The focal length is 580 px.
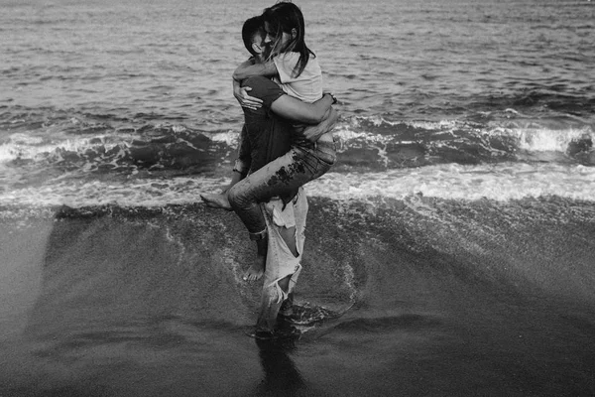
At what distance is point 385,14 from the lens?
110 ft

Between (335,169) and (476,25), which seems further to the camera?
(476,25)

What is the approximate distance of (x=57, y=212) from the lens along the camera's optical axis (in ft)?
20.8

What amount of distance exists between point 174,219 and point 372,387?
3.39 meters

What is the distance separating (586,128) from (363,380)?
812 centimetres

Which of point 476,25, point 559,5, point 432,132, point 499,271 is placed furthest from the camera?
point 559,5

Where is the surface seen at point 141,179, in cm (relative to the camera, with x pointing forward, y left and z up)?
(777, 209, 26)

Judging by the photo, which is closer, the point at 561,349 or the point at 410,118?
the point at 561,349

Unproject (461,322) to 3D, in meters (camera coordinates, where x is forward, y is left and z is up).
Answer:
(4.20, -1.19, -0.89)

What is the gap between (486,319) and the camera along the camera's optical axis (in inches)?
167

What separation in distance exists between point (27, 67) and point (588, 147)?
14190mm

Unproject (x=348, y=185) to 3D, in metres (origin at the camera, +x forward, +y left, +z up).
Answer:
(7.30, -0.64, 0.17)

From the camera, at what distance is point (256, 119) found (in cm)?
349

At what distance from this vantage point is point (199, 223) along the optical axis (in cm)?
607

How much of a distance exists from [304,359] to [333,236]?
7.00 ft

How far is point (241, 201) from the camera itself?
11.8ft

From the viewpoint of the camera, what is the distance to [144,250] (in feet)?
17.8

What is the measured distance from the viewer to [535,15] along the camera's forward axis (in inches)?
1294

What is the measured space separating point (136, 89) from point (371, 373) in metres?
11.6

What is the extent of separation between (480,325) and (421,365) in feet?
2.38

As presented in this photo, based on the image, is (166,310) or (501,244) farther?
(501,244)

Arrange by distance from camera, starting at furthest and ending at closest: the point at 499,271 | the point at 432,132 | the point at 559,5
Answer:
the point at 559,5 > the point at 432,132 > the point at 499,271

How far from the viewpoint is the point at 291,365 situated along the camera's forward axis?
3684mm
